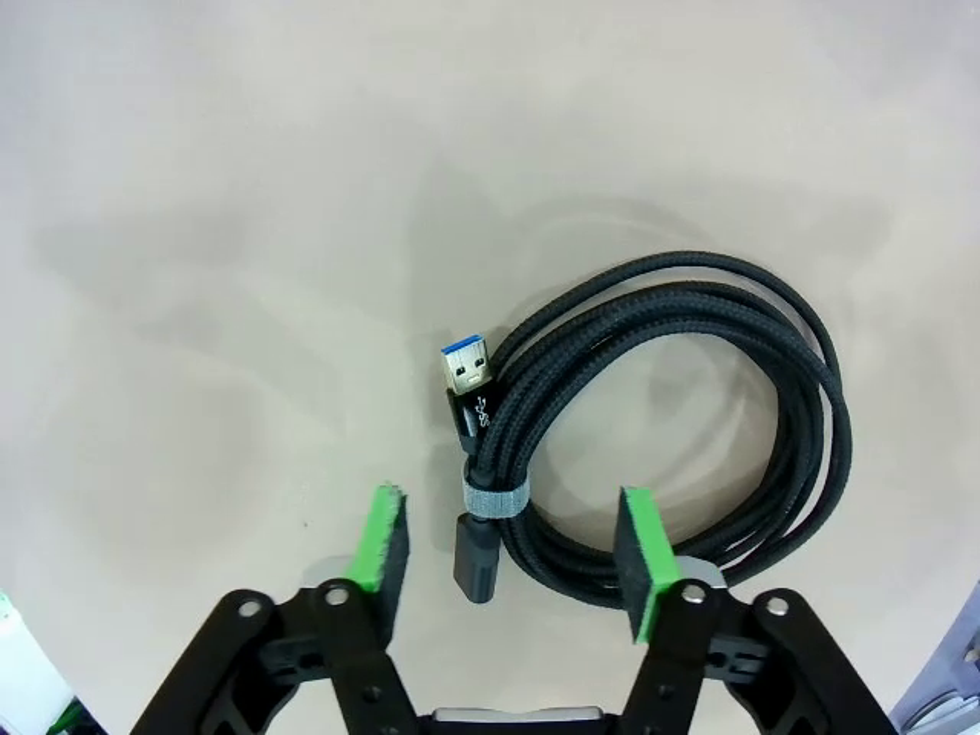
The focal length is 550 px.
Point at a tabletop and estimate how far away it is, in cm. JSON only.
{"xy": [231, 230], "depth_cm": 14.7}
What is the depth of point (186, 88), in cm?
12.9
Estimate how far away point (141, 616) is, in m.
0.220
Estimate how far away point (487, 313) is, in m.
0.158
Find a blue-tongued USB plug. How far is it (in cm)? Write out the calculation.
Pixel: (470, 363)
Endpoints: (459, 340), (481, 437)
Size in the image = √((481 - 459)² + (437 - 340)²) = 99 px
Physical size ≈ 2.8 cm
Depth = focal length · physical size / size in the image = 550 · 2.8 / 99 = 15.6 cm
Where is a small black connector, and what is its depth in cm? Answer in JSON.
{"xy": [472, 556], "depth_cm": 16.9}
